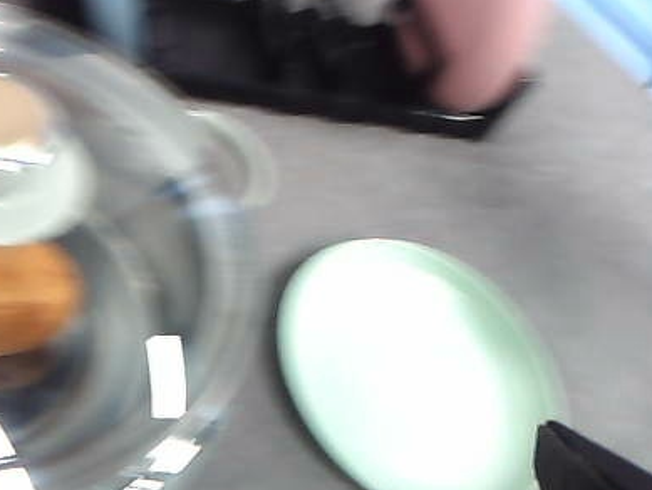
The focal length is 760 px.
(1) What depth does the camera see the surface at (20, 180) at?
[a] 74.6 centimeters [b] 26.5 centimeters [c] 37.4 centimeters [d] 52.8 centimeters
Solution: [b] 26.5 centimeters
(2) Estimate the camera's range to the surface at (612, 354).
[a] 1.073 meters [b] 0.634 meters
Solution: [b] 0.634 meters
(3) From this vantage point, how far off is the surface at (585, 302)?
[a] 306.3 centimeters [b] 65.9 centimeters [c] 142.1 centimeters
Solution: [b] 65.9 centimeters
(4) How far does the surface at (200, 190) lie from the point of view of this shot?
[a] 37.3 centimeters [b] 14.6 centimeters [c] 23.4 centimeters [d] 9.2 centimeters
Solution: [a] 37.3 centimeters
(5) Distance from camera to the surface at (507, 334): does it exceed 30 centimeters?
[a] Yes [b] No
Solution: [a] Yes
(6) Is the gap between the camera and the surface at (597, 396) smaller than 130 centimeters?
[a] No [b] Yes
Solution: [b] Yes
